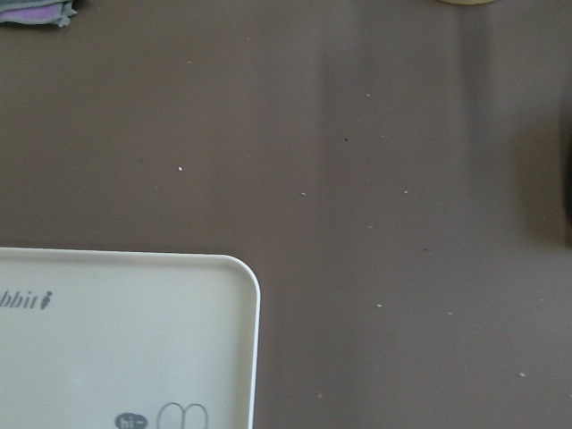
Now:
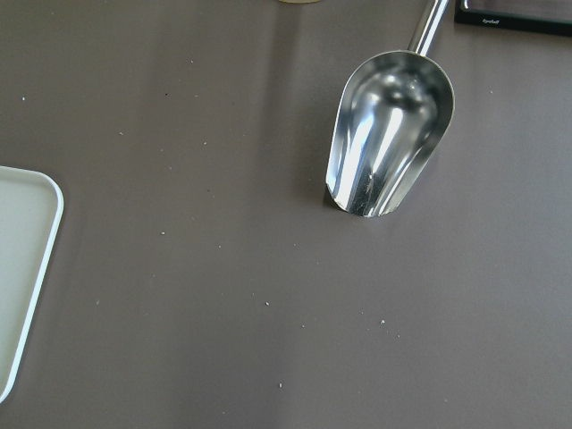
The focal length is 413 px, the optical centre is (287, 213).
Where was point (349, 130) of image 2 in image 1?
out of view
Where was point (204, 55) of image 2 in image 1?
[380, 86]
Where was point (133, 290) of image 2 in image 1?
[360, 377]
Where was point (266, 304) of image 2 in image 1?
[521, 375]
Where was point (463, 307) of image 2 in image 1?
out of view
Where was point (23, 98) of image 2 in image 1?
[180, 168]
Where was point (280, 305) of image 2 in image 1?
[539, 375]
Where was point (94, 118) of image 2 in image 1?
[267, 179]
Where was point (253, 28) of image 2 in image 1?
[432, 43]
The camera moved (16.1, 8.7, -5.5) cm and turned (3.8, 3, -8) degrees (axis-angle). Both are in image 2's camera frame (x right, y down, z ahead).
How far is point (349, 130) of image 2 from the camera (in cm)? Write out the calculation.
Same point in image 1: out of view, so can't triangulate
Depth by eye ≈ 37.2 cm
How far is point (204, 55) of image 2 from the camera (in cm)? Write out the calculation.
Same point in image 1: (380, 86)
Lens distortion: small
Corrected for the turn = (380, 86) rotated by (-3.8, -3, 8) degrees = (371, 129)
Parallax in x = 371 − 204 = 167 px
Pixels from centre = 371 − 287 = 84 px
Depth = (focal length × move right − pixels from centre × move ahead) / parallax = (413 × 16.1 − 84 × (-5.5)) / 167 = (6649.3 − (-462)) / 167 = 7111.3 / 167 = 42.6 cm
